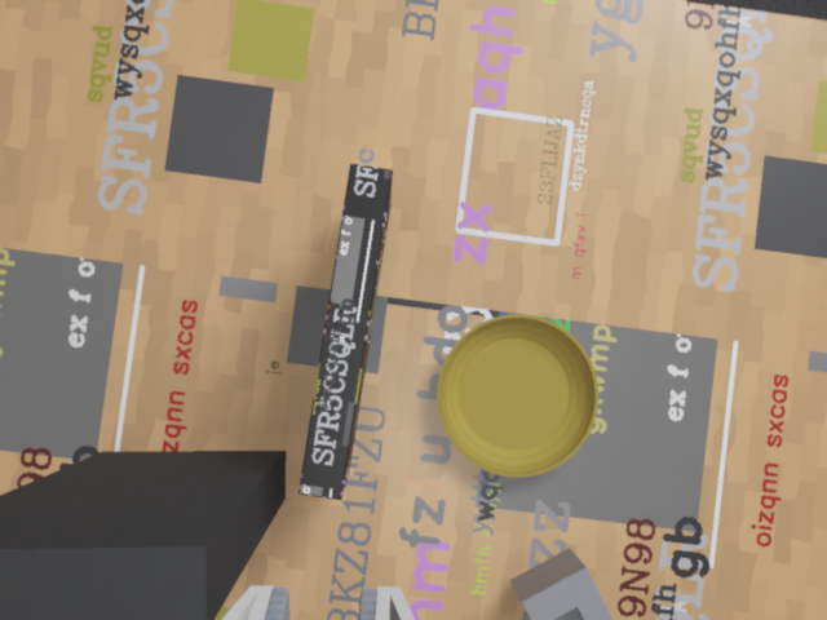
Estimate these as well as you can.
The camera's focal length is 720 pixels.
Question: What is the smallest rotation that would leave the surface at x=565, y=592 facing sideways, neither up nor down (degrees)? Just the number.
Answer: 90

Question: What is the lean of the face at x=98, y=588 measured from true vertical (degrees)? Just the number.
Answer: 90

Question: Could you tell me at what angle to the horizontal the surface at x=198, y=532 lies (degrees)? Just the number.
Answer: 90

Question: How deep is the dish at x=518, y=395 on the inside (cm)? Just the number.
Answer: 1.4

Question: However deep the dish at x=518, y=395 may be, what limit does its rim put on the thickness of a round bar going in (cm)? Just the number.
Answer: 9.9

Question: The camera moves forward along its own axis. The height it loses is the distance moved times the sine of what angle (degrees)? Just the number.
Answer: 87

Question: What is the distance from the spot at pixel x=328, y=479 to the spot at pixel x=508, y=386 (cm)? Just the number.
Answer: 15.6

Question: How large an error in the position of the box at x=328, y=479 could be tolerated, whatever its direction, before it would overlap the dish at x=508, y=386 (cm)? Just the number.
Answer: 4.7

